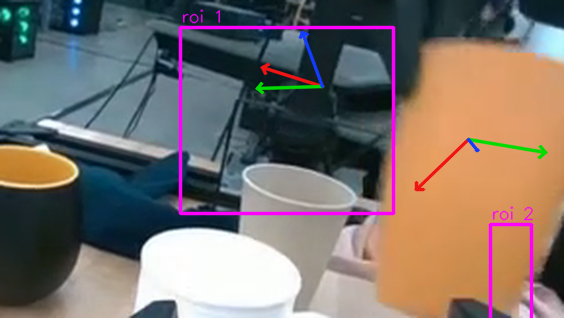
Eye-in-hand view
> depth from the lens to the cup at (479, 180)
approx. 23.8 cm
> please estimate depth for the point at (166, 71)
approx. 140.7 cm
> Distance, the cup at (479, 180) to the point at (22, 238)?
approx. 34.7 cm
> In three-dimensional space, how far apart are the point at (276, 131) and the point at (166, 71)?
approx. 69.0 cm
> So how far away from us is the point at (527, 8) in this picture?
approx. 30.0 cm
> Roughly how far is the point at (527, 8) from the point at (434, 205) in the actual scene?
approx. 11.6 cm
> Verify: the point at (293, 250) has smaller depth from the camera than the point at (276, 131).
yep
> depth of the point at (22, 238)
approx. 45.7 cm
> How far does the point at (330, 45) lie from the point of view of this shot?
approx. 72.4 cm
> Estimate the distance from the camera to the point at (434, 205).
approx. 24.5 cm
